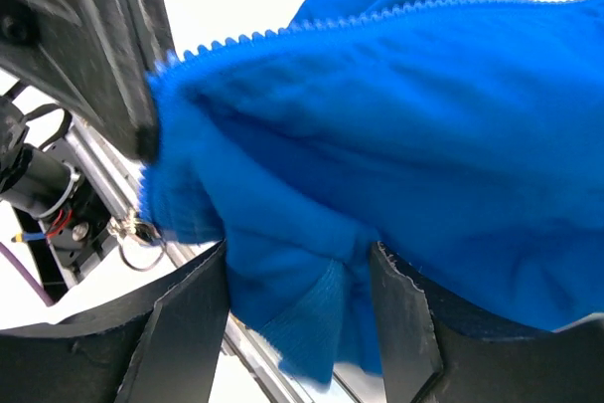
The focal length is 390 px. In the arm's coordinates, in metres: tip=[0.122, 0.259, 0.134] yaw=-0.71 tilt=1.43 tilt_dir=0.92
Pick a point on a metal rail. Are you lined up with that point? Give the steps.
Metal rail: at (288, 401)
Spot straight below the gripper: (301, 251)
Error right in the image ≈ -0.062 m
Error up in the image ≈ -0.043 m
Image right, in the arm's axes = (cos(yaw), sin(yaw)) = (cos(-0.71), sin(-0.71)) = (0.758, -0.652)
Image up, in the arm's axes = (-sin(yaw), cos(yaw)) = (0.652, 0.758)
Move = error right × image right + error up × image up = -0.062 × (0.758, -0.652) + (-0.043) × (0.652, 0.758) = (-0.075, 0.008) m
Goal = tip + move = (0.122, 0.259) + (-0.075, 0.008) = (0.047, 0.267) m
Distance to move = √((-0.075)² + 0.008²) = 0.075 m
Lined up (within 0.02 m)? 0.075 ≥ 0.02, so no
